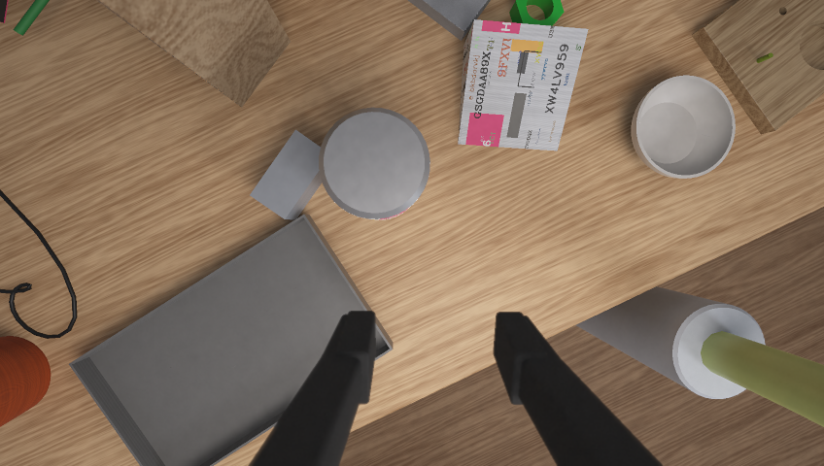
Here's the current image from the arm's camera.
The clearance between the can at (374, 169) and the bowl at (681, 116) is 19.0 cm.
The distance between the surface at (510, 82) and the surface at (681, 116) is 17.0 cm.
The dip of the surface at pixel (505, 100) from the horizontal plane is 27 deg.
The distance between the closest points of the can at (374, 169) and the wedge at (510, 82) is 4.3 cm.
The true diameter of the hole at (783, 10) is 0.7 cm.
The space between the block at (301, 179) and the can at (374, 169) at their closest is 0.6 cm.
